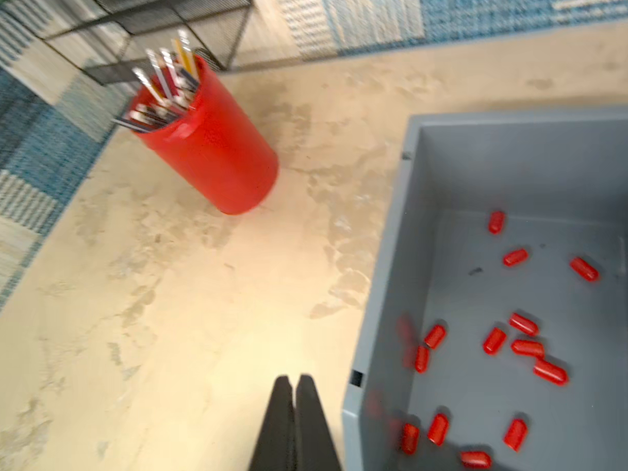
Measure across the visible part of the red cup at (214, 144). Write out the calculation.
Actual size ≈ 9.6 cm
Edges: (185, 178), (243, 113)
Apparent size = √((243 − 185)² + (178 − 113)²) = 87 px
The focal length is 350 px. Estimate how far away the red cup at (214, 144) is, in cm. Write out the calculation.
Depth = focal length × actual size ÷ apparent size = 350 × 9.6 ÷ 87 = 38.6 cm
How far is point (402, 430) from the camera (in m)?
0.26
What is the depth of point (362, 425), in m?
0.19
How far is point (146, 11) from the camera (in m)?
0.62
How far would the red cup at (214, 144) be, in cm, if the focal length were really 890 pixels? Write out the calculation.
Depth = focal length × actual size ÷ apparent size = 890 × 9.6 ÷ 87 = 98.2 cm
